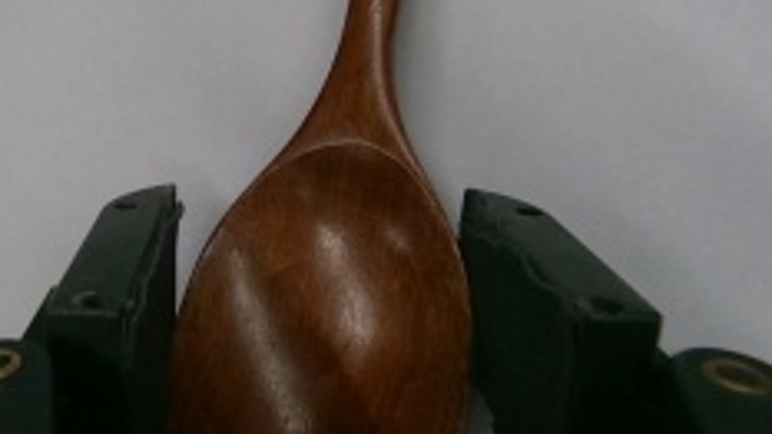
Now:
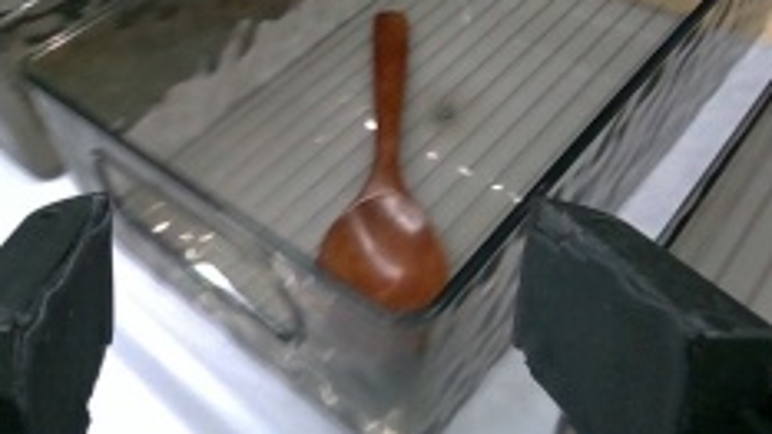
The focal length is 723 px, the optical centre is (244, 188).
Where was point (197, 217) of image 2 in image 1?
out of view
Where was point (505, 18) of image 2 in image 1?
out of view
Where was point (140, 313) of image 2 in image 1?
out of view
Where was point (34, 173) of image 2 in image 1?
out of view
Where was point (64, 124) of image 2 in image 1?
out of view
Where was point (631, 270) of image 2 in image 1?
on the gripper
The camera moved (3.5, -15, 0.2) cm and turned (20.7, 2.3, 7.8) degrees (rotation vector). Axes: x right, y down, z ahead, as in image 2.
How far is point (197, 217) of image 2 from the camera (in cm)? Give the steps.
Same point in image 1: out of view, so can't triangulate
Estimated depth ≈ 18.8 cm
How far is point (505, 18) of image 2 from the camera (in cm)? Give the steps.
Same point in image 1: out of view, so can't triangulate
Estimated depth ≈ 32.7 cm
